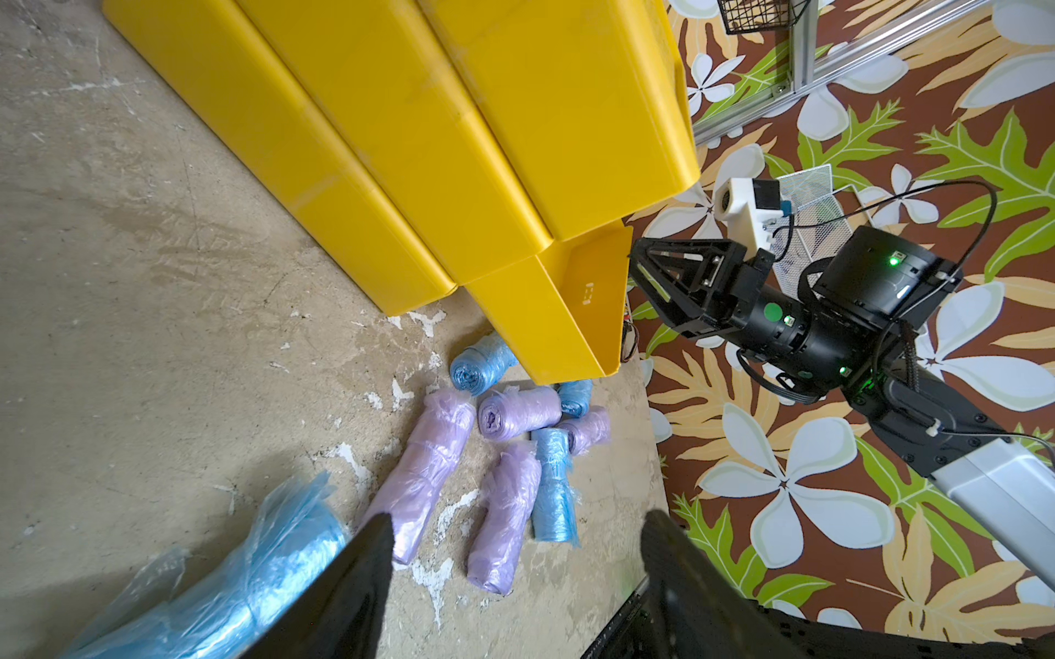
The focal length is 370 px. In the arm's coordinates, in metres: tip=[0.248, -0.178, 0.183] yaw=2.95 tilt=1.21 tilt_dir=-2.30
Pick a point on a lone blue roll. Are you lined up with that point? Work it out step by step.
Lone blue roll: pixel (229, 588)
Spot straight below the gripper: (277, 529)
Offset right in the picture ≈ -0.012 m
Offset up in the picture ≈ -0.021 m
Picture right, in the arm's axes = (cos(yaw), sin(yaw)) = (cos(2.95), sin(2.95)) = (-0.982, 0.190)
Picture up, in the arm's axes = (-sin(yaw), cos(yaw)) = (-0.190, -0.982)
Move = offset right * picture right + offset up * picture up = -0.012 * (-0.982, 0.190) + (-0.021) * (-0.190, -0.982) = (0.016, 0.018) m
Target = tip + move = (0.248, -0.178) + (0.016, 0.018) = (0.264, -0.160) m
Distance to move = sqrt(0.016^2 + 0.018^2) = 0.024 m
Lined up (within 0.02 m)? 0.024 >= 0.02, so no
